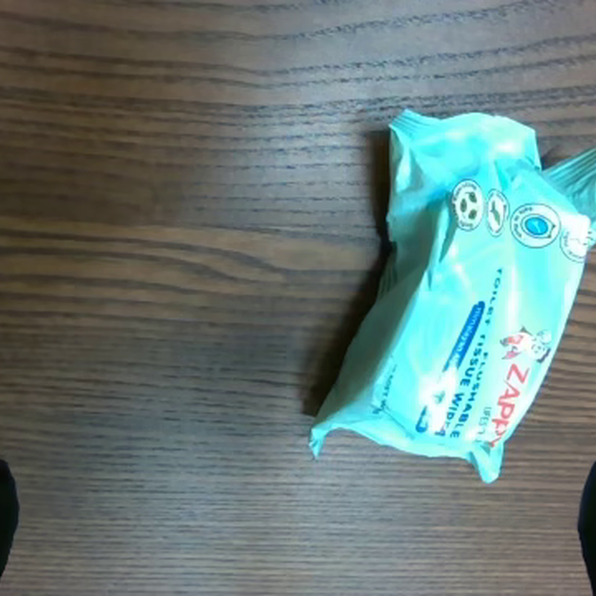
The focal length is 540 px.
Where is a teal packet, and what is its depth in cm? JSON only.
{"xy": [497, 222], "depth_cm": 15.8}
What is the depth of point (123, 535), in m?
0.218
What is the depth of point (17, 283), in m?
0.184
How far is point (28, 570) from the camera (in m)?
0.219
